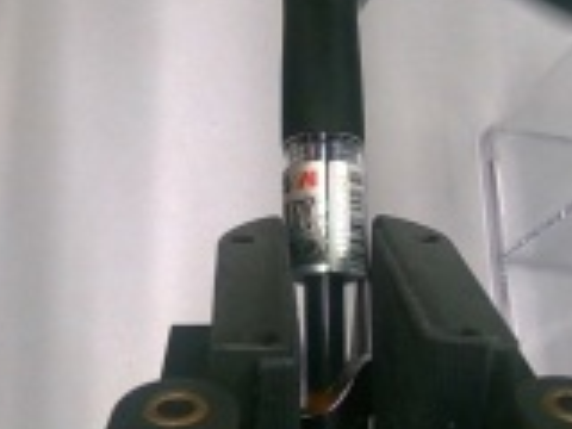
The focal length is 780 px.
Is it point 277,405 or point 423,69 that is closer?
point 277,405

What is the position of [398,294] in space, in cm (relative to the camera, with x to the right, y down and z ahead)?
(1.2, 0.9, 8.4)

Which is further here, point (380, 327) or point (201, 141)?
point (201, 141)

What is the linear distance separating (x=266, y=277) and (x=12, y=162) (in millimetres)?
120

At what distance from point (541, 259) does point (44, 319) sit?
11.9 cm

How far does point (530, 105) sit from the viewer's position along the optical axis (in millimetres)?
205

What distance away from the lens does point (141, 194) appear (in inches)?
7.58

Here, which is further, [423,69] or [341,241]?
[423,69]

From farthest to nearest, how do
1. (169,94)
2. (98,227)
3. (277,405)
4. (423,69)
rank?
1. (423,69)
2. (169,94)
3. (98,227)
4. (277,405)

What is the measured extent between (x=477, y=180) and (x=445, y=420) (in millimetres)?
156

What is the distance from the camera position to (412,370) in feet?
0.255

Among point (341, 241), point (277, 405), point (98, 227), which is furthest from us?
point (98, 227)

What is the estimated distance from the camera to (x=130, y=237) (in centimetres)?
18.7

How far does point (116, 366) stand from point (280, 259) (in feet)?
0.313

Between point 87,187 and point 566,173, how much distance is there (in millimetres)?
115

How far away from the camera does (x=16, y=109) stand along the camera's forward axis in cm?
19.3

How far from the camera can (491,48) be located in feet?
0.801

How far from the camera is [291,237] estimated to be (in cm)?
10.0

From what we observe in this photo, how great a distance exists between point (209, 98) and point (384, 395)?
136mm

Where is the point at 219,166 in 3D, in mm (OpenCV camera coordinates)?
(-18, -12, 202)

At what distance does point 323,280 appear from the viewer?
0.096 meters

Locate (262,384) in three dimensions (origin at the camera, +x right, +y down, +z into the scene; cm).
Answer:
(-0.2, 1.5, 7.1)

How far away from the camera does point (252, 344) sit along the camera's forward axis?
0.073 meters
